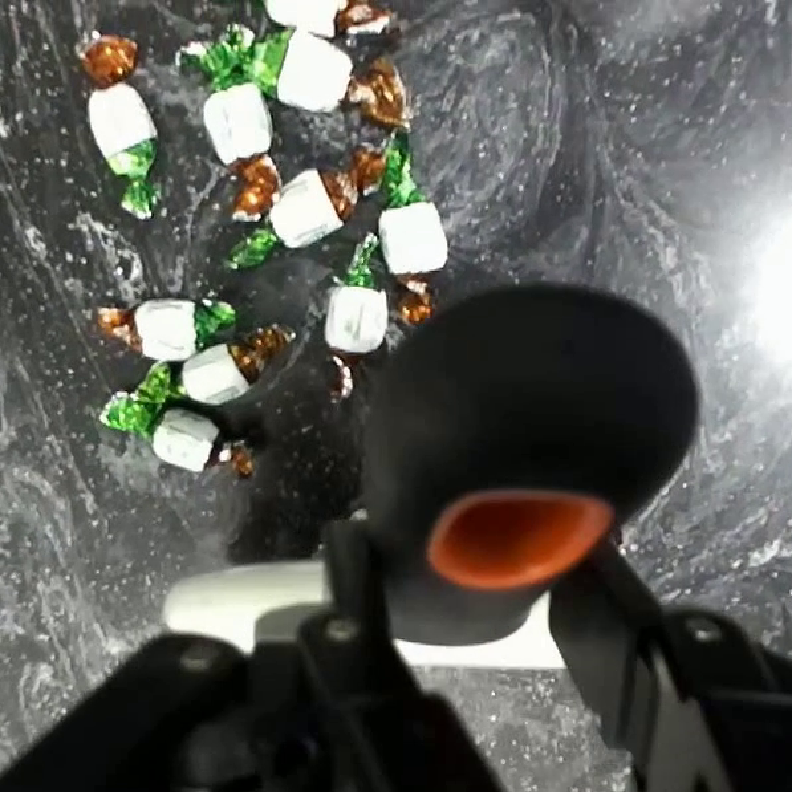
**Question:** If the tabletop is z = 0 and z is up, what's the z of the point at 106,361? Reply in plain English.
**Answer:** Measured up from the tabletop, the point at 106,361 is at 0.0 cm.

